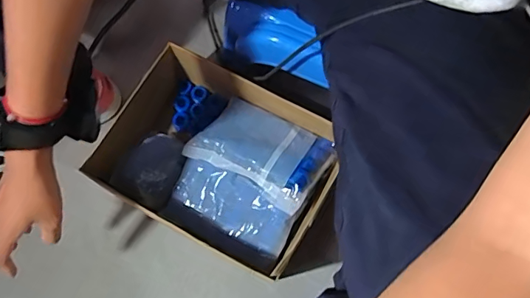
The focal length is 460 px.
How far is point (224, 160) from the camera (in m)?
0.608
